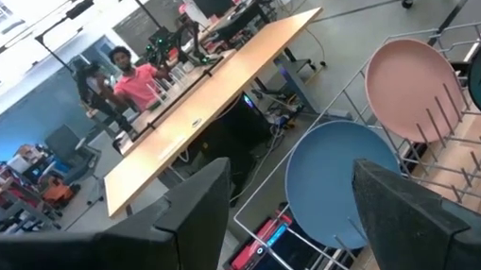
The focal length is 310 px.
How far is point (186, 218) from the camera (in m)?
0.063
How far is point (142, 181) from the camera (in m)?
1.600
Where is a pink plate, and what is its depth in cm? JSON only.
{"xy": [409, 71], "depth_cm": 57.4}
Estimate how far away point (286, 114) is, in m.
2.788
